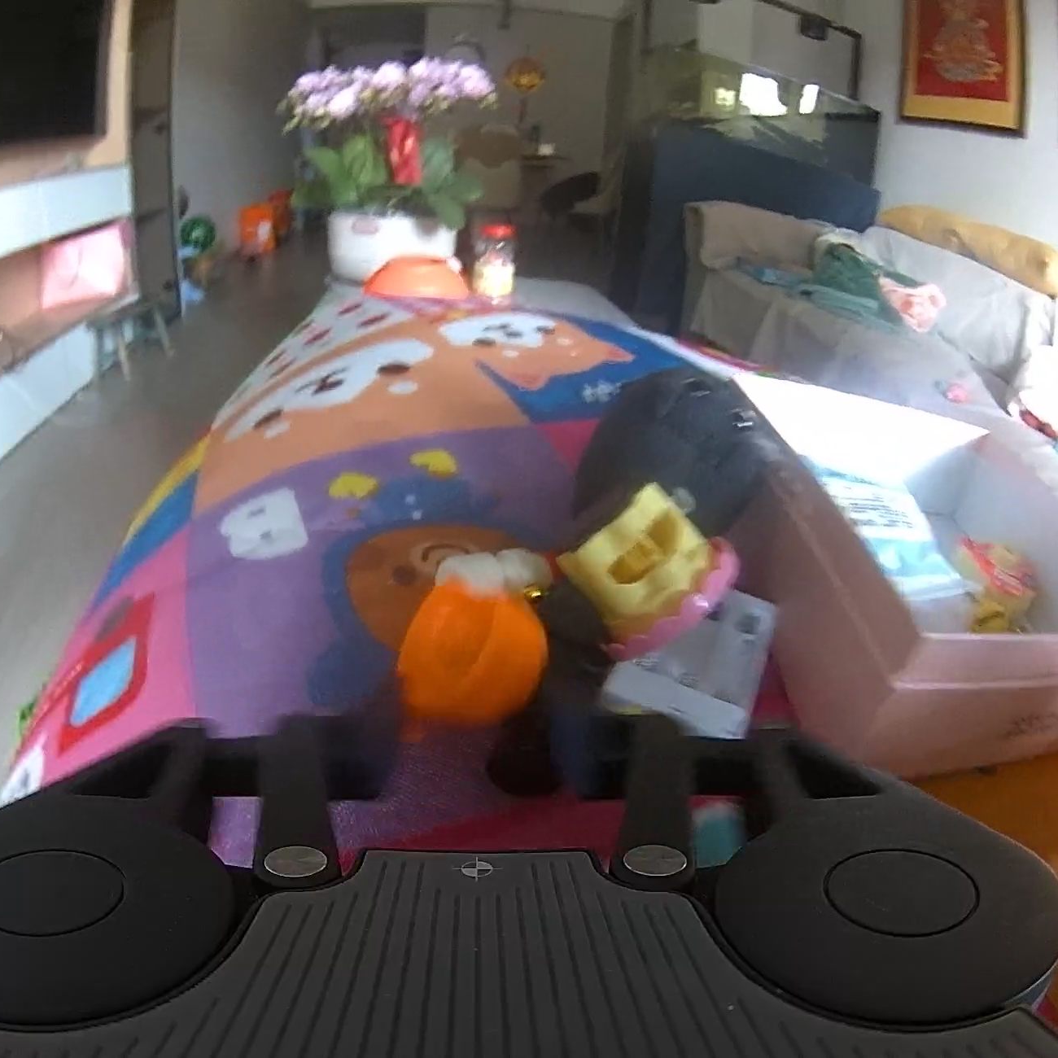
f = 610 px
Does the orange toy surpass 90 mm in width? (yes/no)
No.
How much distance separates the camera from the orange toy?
That's 169 mm.
